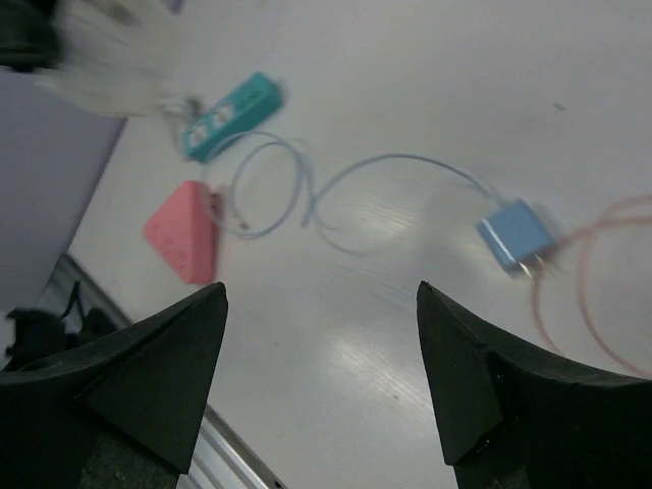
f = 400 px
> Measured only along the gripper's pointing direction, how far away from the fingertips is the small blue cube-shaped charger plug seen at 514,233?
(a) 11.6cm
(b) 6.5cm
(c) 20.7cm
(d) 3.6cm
(a)
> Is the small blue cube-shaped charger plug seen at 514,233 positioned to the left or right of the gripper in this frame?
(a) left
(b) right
(b)
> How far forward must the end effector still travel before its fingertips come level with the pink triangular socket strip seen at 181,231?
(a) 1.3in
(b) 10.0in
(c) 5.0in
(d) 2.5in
(b)
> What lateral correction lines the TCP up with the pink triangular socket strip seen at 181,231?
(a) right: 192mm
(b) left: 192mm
(b)
